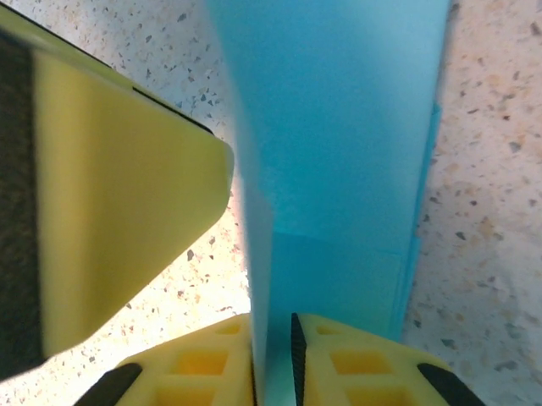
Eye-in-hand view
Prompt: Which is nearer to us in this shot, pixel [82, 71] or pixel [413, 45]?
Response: pixel [82, 71]

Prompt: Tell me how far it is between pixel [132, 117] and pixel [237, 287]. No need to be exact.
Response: 0.09 meters

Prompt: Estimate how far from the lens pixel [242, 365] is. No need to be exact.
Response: 0.06 meters

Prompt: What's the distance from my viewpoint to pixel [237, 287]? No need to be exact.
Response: 0.12 meters

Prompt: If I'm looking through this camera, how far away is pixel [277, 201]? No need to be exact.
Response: 0.11 meters

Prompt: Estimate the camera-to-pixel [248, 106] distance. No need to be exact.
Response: 0.12 meters

